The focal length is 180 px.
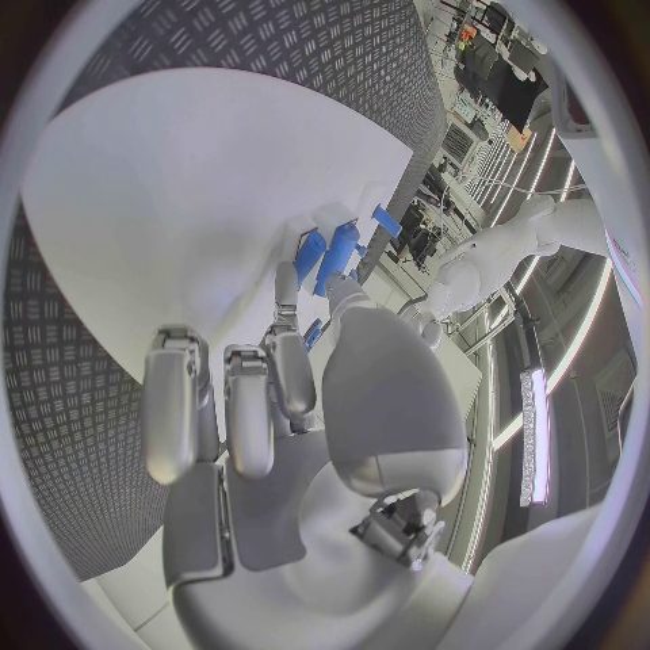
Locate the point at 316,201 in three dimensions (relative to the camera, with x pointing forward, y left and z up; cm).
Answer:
(11.7, 0.2, 6.9)

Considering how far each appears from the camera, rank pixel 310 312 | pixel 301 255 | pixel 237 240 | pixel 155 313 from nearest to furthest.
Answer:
pixel 155 313 < pixel 237 240 < pixel 301 255 < pixel 310 312

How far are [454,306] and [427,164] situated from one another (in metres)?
0.330

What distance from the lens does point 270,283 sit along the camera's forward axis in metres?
0.134

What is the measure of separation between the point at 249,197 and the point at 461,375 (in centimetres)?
138.8

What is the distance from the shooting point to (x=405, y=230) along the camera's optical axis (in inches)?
58.74

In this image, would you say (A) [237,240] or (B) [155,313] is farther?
(A) [237,240]

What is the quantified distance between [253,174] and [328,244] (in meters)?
0.077

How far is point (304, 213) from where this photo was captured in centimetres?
11.5

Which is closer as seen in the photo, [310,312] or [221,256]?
[221,256]

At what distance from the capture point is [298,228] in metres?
0.109

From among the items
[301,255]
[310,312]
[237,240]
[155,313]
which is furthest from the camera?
[310,312]

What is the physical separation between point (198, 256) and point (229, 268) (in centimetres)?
2.2

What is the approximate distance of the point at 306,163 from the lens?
0.088 metres

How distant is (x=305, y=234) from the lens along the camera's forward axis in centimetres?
11.0

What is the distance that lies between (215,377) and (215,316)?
65 millimetres

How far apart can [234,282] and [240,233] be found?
0.026 meters

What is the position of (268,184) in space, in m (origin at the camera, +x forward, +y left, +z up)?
(0.078, 0.025, 0.055)

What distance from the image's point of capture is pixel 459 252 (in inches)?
12.12

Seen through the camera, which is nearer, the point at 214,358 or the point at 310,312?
the point at 214,358

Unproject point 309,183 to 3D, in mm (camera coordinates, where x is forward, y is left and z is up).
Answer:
(100, 6, 70)

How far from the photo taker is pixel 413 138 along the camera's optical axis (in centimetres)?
19.4

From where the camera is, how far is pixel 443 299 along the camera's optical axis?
314 mm
